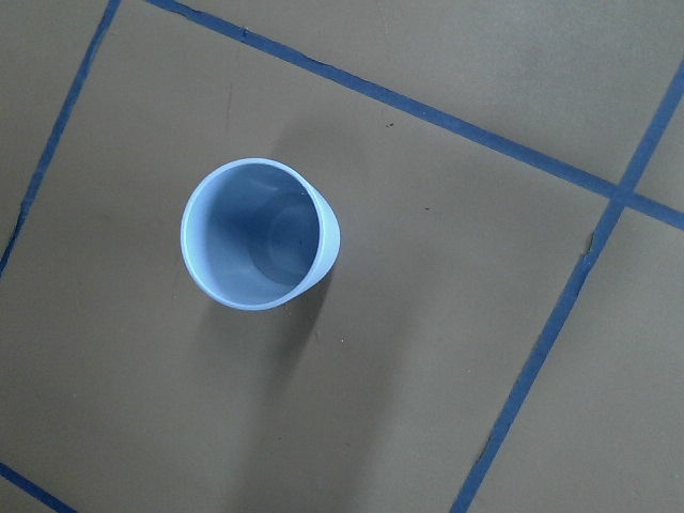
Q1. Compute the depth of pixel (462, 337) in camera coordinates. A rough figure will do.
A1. About 0.34m.

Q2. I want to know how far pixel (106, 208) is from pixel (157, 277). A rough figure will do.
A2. About 0.07m.

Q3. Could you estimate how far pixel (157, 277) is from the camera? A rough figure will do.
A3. About 0.38m.

